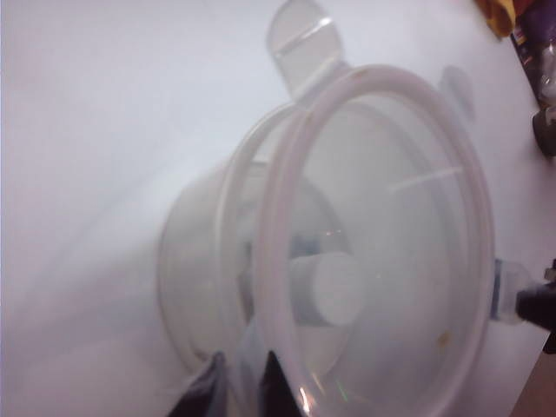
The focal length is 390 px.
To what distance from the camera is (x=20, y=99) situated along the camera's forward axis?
0.166 m

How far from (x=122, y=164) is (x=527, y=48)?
682 mm

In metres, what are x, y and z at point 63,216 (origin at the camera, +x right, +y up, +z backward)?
(-0.094, -0.003, -0.168)

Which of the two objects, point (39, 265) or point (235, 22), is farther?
point (235, 22)

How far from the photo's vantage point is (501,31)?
560 mm

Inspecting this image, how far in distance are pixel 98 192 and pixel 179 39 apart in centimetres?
10.3

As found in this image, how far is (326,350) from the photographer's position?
0.809 ft

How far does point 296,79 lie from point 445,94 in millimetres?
242

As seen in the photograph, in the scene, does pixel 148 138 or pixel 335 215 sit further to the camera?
pixel 335 215

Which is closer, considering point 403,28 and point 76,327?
point 76,327

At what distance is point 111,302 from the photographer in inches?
6.85

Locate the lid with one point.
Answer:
(395,218)

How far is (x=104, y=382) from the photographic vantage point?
0.165 m

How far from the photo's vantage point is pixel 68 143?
175 millimetres

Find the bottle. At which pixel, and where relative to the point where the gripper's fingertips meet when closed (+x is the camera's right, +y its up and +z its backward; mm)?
(327, 287), offset (28, 4, -78)

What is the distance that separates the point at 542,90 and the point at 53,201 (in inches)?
28.01

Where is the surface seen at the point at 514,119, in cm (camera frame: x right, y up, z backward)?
(33.6, 13.2, -58.2)

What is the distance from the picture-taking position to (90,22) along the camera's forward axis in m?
0.193

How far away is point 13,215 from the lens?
157mm
